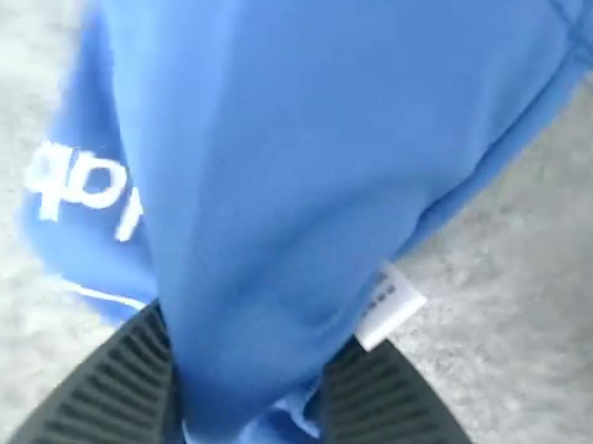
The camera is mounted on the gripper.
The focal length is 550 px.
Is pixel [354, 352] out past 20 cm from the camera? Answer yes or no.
No.

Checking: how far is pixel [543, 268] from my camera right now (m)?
0.19 m.

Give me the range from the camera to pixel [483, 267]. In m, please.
0.19 m.

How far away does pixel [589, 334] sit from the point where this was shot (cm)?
19 cm.

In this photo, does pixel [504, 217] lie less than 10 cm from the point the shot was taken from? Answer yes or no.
No.

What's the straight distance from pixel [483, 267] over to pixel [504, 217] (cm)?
2 cm.

